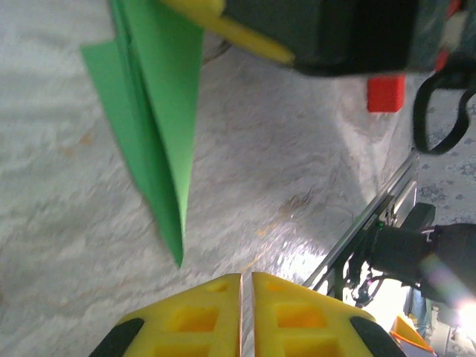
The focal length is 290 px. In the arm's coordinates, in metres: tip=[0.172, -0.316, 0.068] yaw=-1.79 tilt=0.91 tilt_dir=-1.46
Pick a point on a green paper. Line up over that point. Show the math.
Green paper: at (144, 72)
Spot straight below the gripper: (145, 243)
Gap right in the picture ≈ 0.003 m
Gap up in the picture ≈ 0.072 m
Picture right, in the arm's axes = (cos(yaw), sin(yaw)) = (cos(-1.79), sin(-1.79)) = (-0.217, -0.976)
Picture up, in the arm's axes = (-sin(yaw), cos(yaw)) = (0.976, -0.217)
Move = gap right · picture right + gap up · picture up = 0.003 · (-0.217, -0.976) + 0.072 · (0.976, -0.217) = (0.070, -0.019) m
Target = tip + move = (0.172, -0.316) + (0.070, -0.019) = (0.242, -0.335) m
Distance to move = √(0.070² + (-0.019)²) = 0.073 m
Lined up already (within 0.02 m)? 0.073 ≥ 0.02, so no
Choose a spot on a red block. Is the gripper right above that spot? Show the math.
Red block: at (385, 91)
Spot straight below the gripper: (145, 243)
Gap right in the picture ≈ 0.270 m
Gap up in the picture ≈ 0.085 m
Picture right, in the arm's axes = (cos(yaw), sin(yaw)) = (cos(-1.79), sin(-1.79)) = (-0.217, -0.976)
Picture up, in the arm's axes = (-sin(yaw), cos(yaw)) = (0.976, -0.217)
Move = gap right · picture right + gap up · picture up = 0.270 · (-0.217, -0.976) + 0.085 · (0.976, -0.217) = (0.024, -0.282) m
Target = tip + move = (0.172, -0.316) + (0.024, -0.282) = (0.196, -0.598) m
Distance to move = √(0.024² + (-0.282)²) = 0.283 m
Lined up (within 0.02 m)? 0.283 ≥ 0.02, so no
